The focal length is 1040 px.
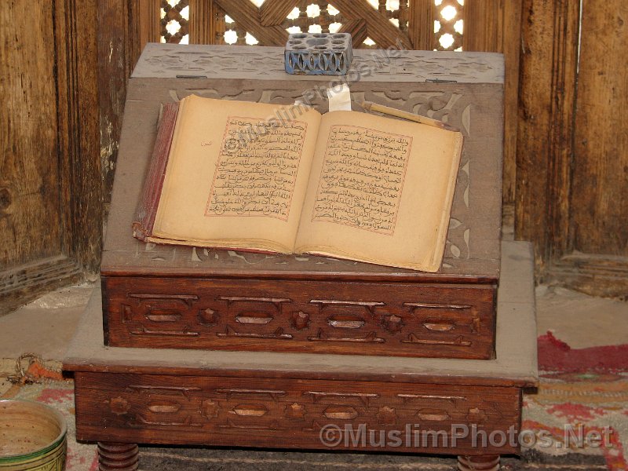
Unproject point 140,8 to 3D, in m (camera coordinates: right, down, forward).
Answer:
(-0.67, -0.88, 4.02)

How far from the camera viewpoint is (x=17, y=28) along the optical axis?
12.6ft

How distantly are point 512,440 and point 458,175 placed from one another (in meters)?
0.67

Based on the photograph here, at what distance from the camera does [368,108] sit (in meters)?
2.70

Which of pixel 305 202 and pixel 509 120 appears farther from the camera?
pixel 509 120

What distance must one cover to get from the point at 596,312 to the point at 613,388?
689 millimetres

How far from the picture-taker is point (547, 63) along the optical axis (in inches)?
156

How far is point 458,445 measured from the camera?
2.58 metres

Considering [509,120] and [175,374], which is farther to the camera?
[509,120]

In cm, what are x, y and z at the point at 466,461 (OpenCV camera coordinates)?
(39, 58, 266)

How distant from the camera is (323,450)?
2688 mm

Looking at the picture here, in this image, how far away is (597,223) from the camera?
162 inches

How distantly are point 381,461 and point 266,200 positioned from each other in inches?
35.1

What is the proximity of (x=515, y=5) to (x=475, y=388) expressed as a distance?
191 cm

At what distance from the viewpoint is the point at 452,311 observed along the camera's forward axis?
99.7 inches

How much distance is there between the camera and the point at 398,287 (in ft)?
8.30

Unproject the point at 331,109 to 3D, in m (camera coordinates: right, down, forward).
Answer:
(0.05, -0.33, 2.71)

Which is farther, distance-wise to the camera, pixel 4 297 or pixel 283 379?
pixel 4 297

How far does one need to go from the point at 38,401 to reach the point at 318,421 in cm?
89

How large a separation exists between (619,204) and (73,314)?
2169 mm

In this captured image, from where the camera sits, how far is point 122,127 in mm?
2750
